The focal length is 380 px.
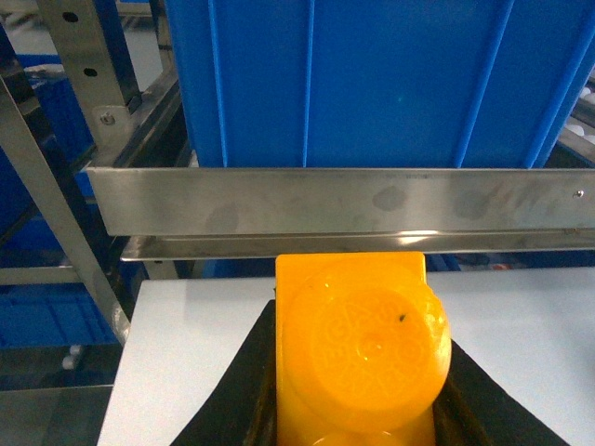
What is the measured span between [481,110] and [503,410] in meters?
0.292

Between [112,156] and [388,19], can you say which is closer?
[388,19]

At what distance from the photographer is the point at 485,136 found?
1.047 feet

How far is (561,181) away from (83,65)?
46.3 centimetres

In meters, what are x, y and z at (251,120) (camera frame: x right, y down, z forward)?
(-0.045, -0.086, 0.293)

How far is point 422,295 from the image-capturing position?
0.064 meters

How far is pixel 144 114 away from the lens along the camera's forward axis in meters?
0.415

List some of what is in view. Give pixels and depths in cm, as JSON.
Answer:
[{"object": "blue crates", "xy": [372, 84], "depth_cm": 28.3}]

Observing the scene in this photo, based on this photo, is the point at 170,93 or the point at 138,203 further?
the point at 170,93

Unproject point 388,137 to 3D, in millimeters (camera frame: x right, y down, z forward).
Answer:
(65, -77, 311)

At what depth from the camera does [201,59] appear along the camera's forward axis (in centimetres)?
26.6

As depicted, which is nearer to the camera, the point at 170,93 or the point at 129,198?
the point at 129,198

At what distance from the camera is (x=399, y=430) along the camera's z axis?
0.221ft

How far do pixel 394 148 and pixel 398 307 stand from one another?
274 millimetres

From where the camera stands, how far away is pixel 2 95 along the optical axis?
35.8cm

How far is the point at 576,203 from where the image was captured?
360 mm

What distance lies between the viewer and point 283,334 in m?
0.068

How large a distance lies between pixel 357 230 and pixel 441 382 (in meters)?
0.297
